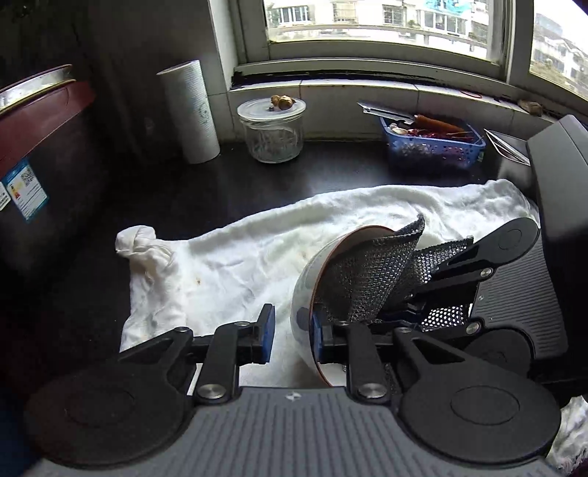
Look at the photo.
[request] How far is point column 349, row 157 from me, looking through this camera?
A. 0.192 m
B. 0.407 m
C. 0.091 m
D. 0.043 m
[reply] B.
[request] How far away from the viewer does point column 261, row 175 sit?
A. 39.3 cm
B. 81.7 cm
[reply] A.
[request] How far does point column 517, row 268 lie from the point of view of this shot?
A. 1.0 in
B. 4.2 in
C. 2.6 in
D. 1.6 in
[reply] B.
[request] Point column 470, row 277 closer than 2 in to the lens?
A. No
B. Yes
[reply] A.
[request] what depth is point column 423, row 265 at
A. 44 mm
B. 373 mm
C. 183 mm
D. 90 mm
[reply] C.
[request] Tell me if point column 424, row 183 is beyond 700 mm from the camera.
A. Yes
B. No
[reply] B.
